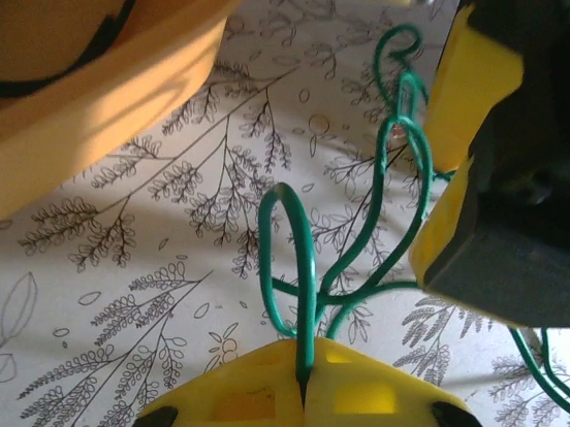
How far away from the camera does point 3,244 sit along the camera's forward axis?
5.21 inches

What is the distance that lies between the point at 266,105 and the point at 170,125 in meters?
0.039

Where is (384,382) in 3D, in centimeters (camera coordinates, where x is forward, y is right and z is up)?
(7.0, 1.8, -3.0)

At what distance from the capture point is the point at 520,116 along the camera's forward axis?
0.072m

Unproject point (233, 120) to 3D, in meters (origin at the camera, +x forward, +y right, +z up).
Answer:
(0.159, -0.020, 0.037)

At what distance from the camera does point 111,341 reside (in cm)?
13.3

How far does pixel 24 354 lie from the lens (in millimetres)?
127

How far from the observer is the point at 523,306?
10.0 cm

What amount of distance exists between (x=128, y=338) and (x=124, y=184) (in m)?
0.053

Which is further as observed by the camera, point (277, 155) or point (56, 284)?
point (277, 155)

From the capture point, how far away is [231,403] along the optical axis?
0.240 ft

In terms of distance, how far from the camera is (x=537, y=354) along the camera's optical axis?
164 mm

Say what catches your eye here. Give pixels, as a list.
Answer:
- black cable (61, 73)
- green cable (412, 171)

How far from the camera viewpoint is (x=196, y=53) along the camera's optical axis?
0.120m

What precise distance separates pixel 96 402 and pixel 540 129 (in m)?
0.141

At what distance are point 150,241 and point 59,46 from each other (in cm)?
7.8

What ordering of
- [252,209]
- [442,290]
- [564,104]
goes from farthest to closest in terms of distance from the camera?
[252,209], [442,290], [564,104]

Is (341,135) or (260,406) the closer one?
(260,406)
